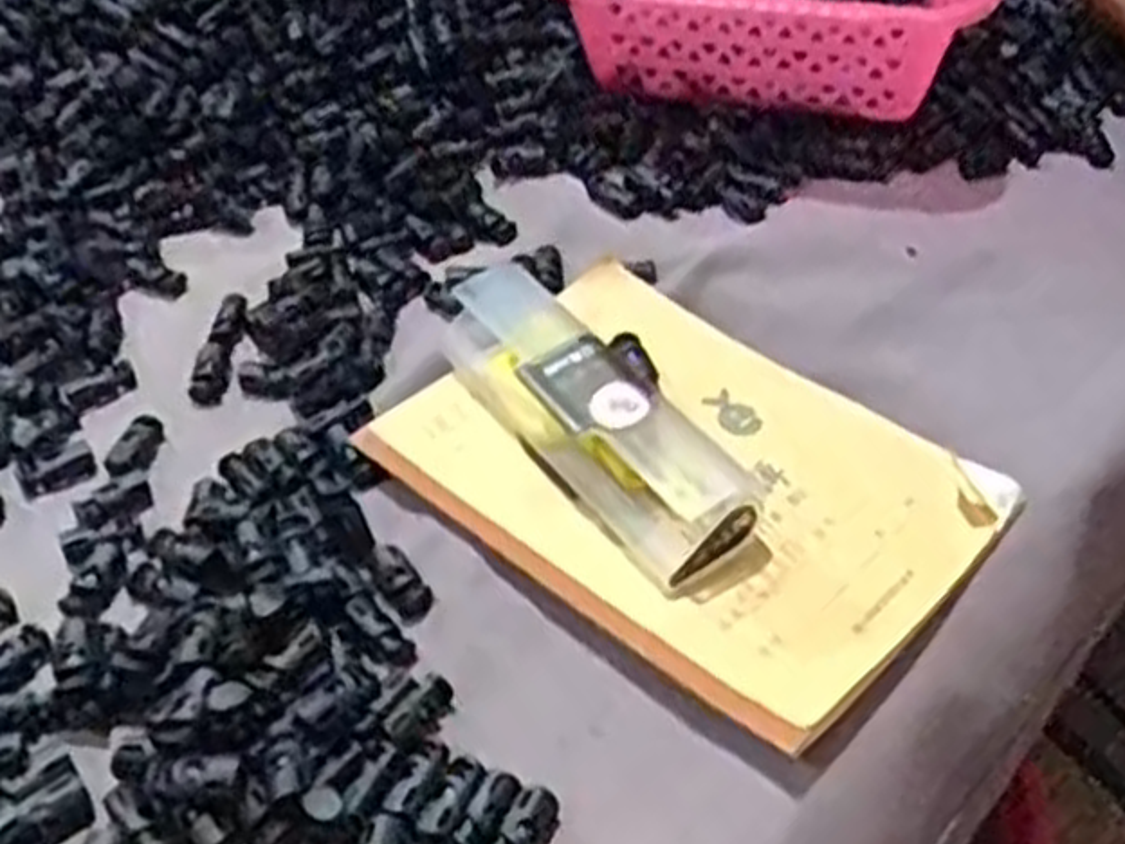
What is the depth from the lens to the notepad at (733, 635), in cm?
48.0
